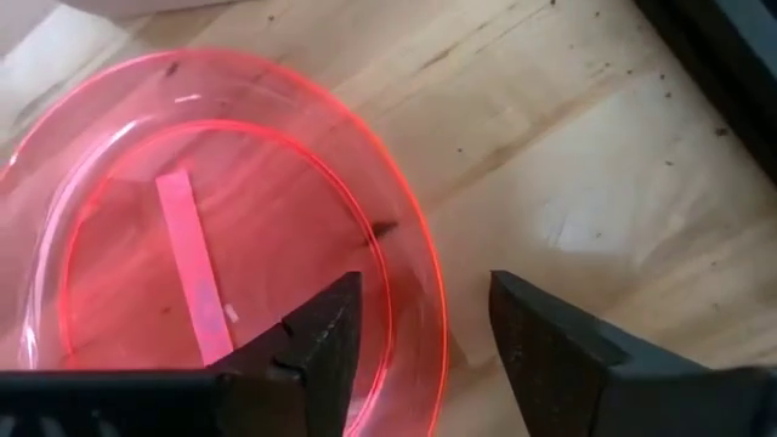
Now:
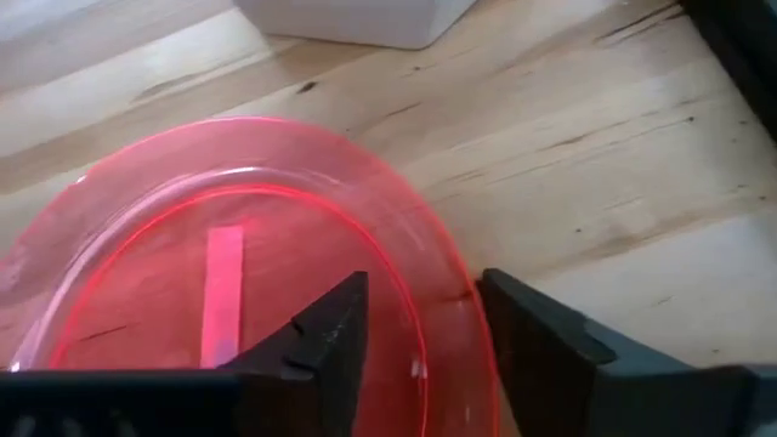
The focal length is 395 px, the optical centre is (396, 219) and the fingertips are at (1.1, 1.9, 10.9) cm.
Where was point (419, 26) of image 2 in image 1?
out of view
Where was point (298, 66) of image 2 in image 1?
[162, 41]
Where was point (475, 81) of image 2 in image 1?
[332, 16]
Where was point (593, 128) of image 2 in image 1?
[457, 37]
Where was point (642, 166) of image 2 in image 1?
[511, 68]
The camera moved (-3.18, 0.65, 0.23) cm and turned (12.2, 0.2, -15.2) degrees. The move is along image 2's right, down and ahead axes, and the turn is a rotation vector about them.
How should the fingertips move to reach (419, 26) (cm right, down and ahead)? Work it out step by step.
Same point in image 1: out of view, so can't triangulate
Estimated depth ≈ 12.3 cm
Right of the camera = (x − centre x) × depth ÷ focal length = (419 − 396) × 12.3 ÷ 395 = 0.7 cm
Down from the camera = (y − centre y) × depth ÷ focal length = (26 − 219) × 12.3 ÷ 395 = -6.0 cm
Offset = (right, down, depth) − fingertips = (0.7, -6.0, 12.3) − (1.1, 1.9, 10.9) = (-0.4, -7.9, 1.4) cm
Is that point where the fingertips would close? no
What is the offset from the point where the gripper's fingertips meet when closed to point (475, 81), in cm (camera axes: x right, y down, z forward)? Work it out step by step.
Same point in image 1: (332, 16)
Lens distortion: small
Without the rotation = (332, 16) rotated by (-12.2, -0.2, 15.2) degrees = (376, 104)
Disparity in x = 376 − 475 = -99 px
Pixels from centre = 376 − 396 = -20 px
Depth = (focal length × move right − pixels from centre × move ahead) ÷ disparity = (395 × (-3.18) − (-20) × 0.23) ÷ (-99) = (-1256.1 − (-4.6)) ÷ (-99) = -1251.5 ÷ (-99) = 12.6 cm
Right of the camera = (x − centre x) × depth ÷ focal length = (475 − 396) × 12.6 ÷ 395 = 2.5 cm
Down from the camera = (y − centre y) × depth ÷ focal length = (81 − 219) × 12.6 ÷ 395 = -4.4 cm
Offset = (right, down, depth) − fingertips = (2.5, -4.4, 12.6) − (1.1, 1.9, 10.9) = (1.4, -6.3, 1.7) cm
Is that point where the fingertips would close? no
